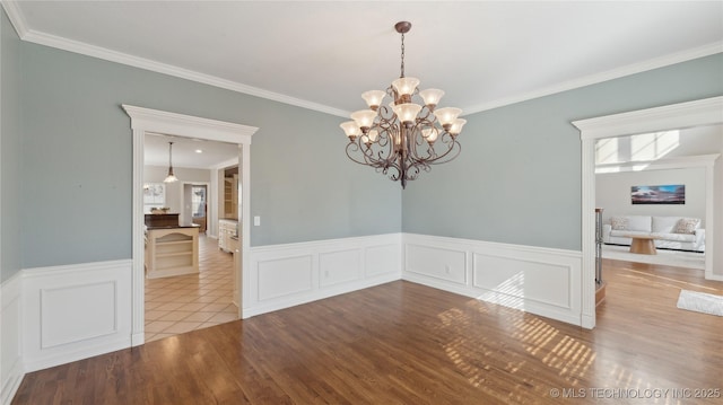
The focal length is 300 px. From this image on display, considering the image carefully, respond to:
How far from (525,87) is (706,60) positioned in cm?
146

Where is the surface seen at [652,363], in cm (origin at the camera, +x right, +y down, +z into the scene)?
(250, 139, 256)

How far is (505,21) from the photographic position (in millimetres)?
2289

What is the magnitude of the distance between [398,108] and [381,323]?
2484 mm

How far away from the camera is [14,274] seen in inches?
88.3

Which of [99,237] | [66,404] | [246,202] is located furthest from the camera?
[246,202]

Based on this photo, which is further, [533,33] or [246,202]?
[246,202]

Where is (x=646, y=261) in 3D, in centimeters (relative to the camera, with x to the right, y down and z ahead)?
(655, 135, 684)

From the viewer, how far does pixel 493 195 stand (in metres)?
4.18

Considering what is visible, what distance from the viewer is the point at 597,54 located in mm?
2795

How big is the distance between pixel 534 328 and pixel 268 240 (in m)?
3.31

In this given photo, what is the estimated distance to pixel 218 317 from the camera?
12.0 ft

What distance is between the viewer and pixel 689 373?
7.89 ft

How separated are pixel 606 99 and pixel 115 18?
4.64 m

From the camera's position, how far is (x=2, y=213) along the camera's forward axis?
2020mm

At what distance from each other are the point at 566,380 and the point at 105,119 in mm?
4560

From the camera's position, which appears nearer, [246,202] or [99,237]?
[99,237]

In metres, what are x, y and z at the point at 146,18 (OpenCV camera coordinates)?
(-1.64, -1.41, 2.28)

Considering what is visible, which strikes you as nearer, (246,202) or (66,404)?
(66,404)

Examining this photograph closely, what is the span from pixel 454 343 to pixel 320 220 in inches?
93.1

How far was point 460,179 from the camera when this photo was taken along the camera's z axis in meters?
4.55

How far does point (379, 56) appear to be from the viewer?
283 cm

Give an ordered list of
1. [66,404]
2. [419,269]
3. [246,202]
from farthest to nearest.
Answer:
[419,269], [246,202], [66,404]
